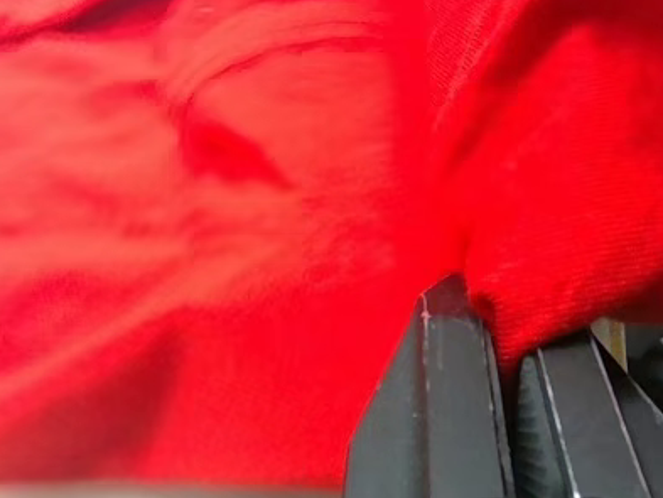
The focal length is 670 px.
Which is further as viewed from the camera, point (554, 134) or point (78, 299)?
point (78, 299)

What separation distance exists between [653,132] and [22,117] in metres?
0.199

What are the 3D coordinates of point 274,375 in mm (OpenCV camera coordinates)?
(-9, 20, 107)

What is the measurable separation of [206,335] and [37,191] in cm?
10.1

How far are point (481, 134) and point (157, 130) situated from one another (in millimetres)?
125

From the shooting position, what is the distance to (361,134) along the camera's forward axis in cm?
12.7

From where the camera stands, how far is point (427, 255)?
10.0cm

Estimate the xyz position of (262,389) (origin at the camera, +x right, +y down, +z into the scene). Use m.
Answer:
(-0.011, 0.022, 0.108)

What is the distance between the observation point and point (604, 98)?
78 mm

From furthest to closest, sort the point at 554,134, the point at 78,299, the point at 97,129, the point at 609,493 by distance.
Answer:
the point at 97,129 > the point at 78,299 > the point at 554,134 > the point at 609,493

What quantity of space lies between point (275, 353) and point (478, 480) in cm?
5.4

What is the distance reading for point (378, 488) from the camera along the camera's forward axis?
0.201 ft

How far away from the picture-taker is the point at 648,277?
6.8cm

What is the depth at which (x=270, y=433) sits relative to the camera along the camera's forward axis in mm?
107

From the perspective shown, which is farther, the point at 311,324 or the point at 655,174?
the point at 311,324

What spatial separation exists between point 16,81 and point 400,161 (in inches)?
6.63

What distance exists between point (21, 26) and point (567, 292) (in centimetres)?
23.6

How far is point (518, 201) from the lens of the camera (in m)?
0.078

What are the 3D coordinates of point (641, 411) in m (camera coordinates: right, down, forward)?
(0.031, 0.016, 0.064)

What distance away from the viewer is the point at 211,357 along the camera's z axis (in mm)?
114

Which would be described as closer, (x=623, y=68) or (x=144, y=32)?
(x=623, y=68)

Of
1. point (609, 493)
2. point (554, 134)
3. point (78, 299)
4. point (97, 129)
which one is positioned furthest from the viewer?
point (97, 129)

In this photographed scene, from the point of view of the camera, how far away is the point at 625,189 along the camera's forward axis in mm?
72
